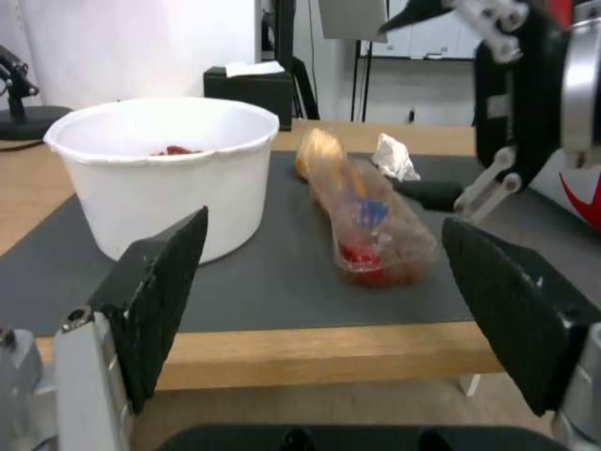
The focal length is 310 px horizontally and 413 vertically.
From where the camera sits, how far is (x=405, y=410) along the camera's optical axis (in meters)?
1.091

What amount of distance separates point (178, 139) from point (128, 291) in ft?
1.253

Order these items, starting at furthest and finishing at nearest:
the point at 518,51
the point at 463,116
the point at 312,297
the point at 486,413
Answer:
the point at 463,116, the point at 486,413, the point at 312,297, the point at 518,51

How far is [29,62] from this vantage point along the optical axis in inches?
29.38

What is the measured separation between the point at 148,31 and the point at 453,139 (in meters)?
0.777

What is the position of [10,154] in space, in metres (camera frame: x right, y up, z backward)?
(-0.497, 0.095, -0.514)

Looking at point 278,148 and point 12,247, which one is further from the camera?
point 278,148

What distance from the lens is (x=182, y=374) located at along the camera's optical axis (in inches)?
8.86

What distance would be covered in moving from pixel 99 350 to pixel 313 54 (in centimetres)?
330.9

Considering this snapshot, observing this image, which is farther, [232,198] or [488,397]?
[488,397]

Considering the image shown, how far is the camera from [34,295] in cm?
25.6

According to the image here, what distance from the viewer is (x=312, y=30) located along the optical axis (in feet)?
9.848

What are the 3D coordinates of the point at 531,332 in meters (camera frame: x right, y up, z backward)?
(0.060, -0.020, -0.080)

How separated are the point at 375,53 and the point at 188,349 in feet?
10.541

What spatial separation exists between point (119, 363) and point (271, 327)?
0.580 feet

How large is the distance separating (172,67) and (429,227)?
70.9 centimetres

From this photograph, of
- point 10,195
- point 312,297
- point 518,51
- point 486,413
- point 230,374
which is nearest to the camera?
point 518,51

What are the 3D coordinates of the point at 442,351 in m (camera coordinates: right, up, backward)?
(0.111, -0.073, -0.242)

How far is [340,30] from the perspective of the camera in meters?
1.978

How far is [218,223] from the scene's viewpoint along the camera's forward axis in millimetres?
286

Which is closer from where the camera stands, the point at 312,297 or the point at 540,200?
the point at 312,297

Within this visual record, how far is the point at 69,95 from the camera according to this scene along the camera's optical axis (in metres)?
0.789

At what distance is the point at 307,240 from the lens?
349mm
